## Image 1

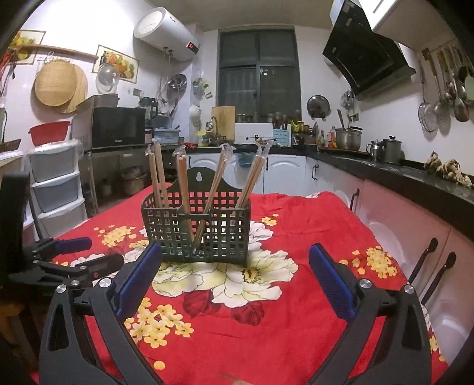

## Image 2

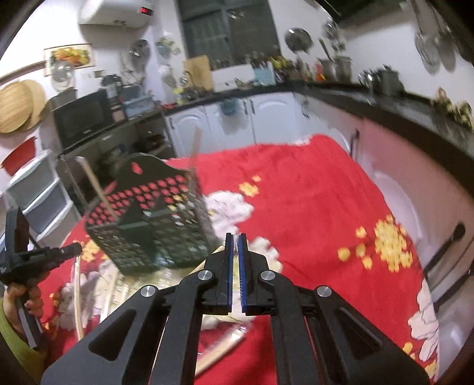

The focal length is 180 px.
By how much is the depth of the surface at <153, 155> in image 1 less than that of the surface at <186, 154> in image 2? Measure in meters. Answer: 1.55 meters.
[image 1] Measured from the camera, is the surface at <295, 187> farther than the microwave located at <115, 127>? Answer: Yep.
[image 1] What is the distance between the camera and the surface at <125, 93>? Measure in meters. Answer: Approx. 1.31 meters.
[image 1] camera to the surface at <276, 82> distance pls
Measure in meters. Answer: Approx. 2.10 meters.
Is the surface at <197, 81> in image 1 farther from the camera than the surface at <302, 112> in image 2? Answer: Yep.
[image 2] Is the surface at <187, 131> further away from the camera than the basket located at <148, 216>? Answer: Yep.
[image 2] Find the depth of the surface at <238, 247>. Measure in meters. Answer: Approx. 0.11 meters.
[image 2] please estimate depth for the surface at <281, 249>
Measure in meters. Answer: Approx. 0.24 meters.
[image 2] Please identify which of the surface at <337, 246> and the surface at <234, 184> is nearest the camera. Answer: The surface at <337, 246>.
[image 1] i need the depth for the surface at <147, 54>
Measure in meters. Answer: Approx. 1.39 meters.
